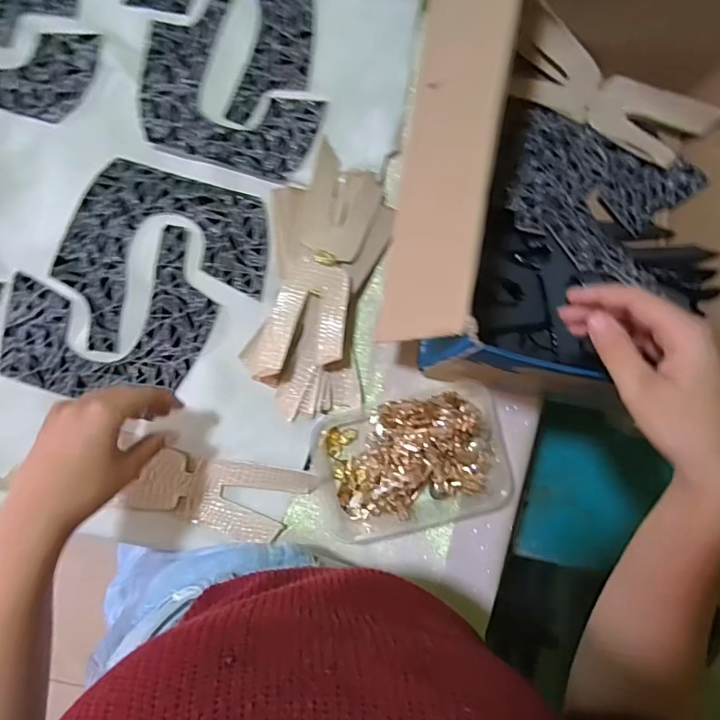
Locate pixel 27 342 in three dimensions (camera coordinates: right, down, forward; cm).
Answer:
(-31.5, -1.6, 47.9)

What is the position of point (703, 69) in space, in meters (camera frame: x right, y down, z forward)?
(0.339, -0.286, 0.496)

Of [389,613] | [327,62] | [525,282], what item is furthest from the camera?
[327,62]

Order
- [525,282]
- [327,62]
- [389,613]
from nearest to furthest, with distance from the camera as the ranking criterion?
[389,613], [525,282], [327,62]

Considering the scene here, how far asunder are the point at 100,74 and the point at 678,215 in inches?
23.57

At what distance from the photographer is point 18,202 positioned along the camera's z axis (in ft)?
1.57

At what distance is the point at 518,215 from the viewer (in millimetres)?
457

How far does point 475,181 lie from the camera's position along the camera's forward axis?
1.128ft

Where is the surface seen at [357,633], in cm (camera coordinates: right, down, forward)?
(-0.1, 12.6, 22.7)

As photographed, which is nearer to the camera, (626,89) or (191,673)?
(191,673)

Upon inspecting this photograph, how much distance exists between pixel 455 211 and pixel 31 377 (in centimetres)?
41.5

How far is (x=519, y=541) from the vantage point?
2.021 ft

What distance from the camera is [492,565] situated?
19.13 inches

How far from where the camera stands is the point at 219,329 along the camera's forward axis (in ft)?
1.63

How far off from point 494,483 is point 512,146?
1.076ft

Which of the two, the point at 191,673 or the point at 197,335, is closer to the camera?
the point at 191,673

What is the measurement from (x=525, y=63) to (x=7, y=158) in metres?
0.51

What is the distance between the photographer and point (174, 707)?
0.18 m

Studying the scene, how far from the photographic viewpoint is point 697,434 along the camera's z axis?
266 mm

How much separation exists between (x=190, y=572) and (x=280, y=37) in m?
0.52

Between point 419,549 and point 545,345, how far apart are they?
0.23 meters

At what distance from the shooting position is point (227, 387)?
1.613 ft

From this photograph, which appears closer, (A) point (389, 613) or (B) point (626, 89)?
(A) point (389, 613)
